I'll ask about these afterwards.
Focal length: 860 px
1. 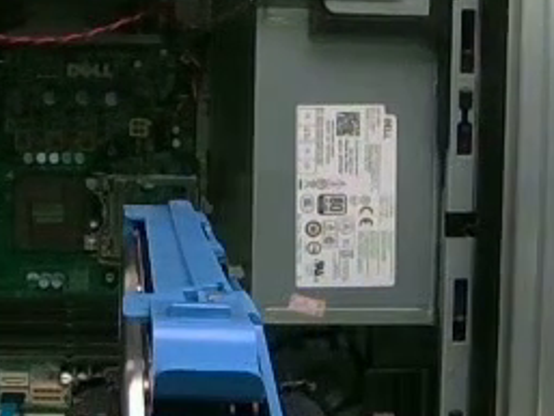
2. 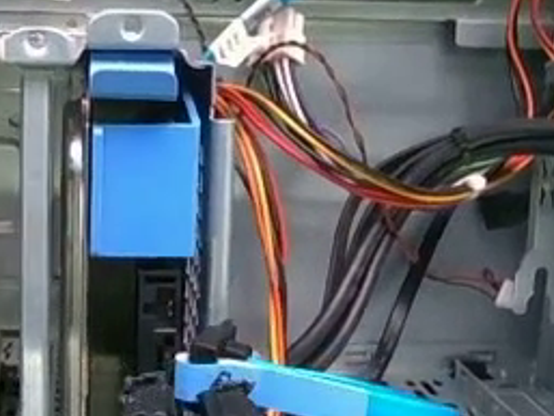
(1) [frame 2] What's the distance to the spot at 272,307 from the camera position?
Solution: 280 mm.
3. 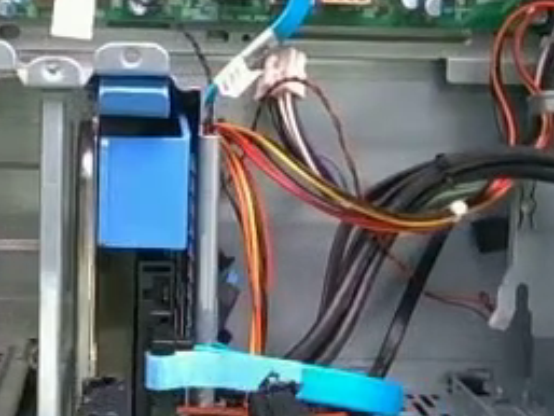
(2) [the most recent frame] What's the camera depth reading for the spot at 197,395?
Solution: 207 mm.
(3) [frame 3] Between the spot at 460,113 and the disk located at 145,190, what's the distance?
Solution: 202 mm.
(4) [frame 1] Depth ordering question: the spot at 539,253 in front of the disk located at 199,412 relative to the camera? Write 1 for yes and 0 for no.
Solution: 0
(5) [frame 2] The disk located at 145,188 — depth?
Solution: 165 mm.
